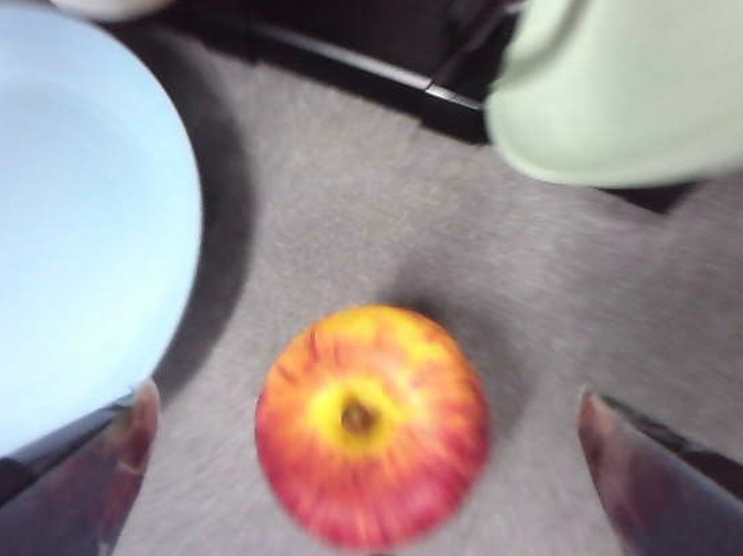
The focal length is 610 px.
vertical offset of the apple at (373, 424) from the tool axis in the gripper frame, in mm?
23 millimetres down.
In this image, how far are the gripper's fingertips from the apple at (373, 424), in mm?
35 millimetres.
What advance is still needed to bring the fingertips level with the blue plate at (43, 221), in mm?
123 millimetres.
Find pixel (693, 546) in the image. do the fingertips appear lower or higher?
Higher.
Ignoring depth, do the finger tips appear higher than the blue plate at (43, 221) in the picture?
No.
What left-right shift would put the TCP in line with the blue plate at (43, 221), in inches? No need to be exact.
5 inches to the left.
